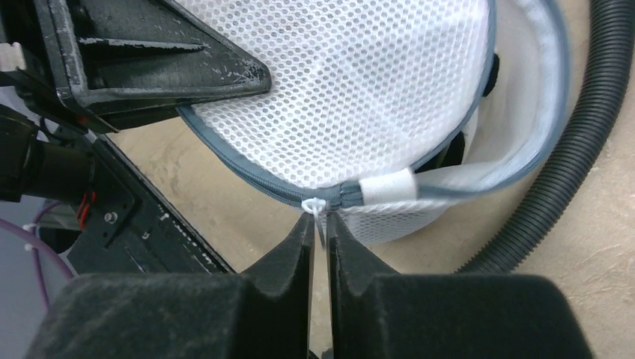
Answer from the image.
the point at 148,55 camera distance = 141 mm
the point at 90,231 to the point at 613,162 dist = 506 mm
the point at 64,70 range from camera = 119 mm
